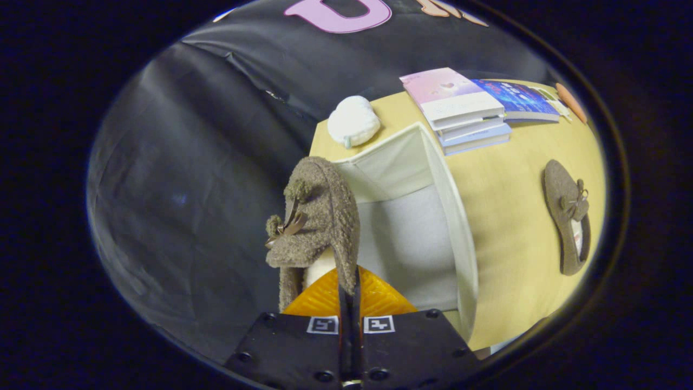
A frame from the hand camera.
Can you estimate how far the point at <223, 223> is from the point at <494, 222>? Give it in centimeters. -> I'd say 62.1 centimeters.
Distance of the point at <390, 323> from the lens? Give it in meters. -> The camera is 0.061 meters from the point at <390, 323>.
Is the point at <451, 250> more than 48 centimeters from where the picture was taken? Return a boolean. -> False
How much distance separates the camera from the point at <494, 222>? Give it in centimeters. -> I'd estimate 22.3 centimeters.
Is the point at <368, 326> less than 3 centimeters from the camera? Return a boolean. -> False
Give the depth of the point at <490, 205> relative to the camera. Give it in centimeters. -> About 23.6 centimeters from the camera.
